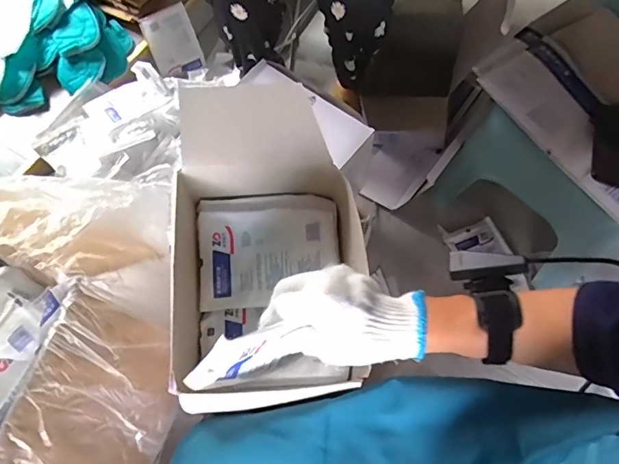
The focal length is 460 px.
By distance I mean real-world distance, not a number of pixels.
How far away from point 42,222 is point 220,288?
0.222 m

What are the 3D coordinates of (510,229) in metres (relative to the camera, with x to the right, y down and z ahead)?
(0.473, -0.006, 1.089)

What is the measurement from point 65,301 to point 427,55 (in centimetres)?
90.3

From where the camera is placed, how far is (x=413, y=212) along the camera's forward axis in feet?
3.648

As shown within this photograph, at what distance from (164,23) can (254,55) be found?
39.3cm

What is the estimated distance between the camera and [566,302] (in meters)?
0.388

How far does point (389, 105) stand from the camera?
1.023m

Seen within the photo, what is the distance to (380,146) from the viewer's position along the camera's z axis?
119.4 cm

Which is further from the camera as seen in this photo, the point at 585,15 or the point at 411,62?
the point at 411,62

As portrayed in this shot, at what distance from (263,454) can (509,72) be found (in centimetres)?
77.9

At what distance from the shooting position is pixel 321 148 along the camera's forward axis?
572 mm

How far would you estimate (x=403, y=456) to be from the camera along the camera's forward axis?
45.1cm

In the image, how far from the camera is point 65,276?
19.28 inches

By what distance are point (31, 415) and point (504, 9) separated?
0.969 metres

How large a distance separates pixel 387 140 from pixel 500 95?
1.155 feet

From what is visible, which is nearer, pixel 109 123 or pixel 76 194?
pixel 76 194

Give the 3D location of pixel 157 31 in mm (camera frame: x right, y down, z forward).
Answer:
(-390, -512, 1184)

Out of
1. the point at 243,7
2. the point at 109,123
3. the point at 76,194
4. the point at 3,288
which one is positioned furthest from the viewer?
the point at 109,123

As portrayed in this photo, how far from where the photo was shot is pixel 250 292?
1.959ft

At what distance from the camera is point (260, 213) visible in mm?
628

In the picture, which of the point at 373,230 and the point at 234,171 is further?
the point at 373,230

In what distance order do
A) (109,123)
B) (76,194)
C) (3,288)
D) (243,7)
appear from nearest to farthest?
(3,288), (76,194), (243,7), (109,123)

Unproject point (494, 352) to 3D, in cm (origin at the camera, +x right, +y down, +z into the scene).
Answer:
(16.6, 10.9, 41.7)
